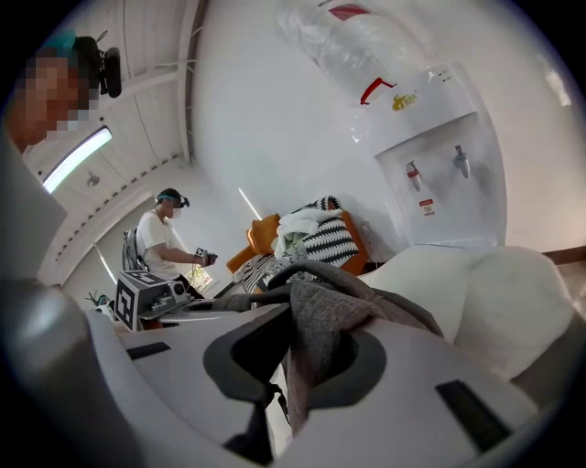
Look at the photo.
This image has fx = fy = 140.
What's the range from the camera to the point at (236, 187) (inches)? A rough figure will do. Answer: Approx. 61 inches
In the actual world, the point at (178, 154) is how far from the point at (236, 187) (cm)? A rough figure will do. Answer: Approx. 187 centimetres
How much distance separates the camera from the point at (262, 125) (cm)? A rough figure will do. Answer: Approx. 78 centimetres
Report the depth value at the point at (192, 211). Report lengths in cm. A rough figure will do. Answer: Approx. 212 centimetres
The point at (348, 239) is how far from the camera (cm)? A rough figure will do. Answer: Approx. 63 centimetres
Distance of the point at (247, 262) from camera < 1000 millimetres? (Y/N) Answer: N
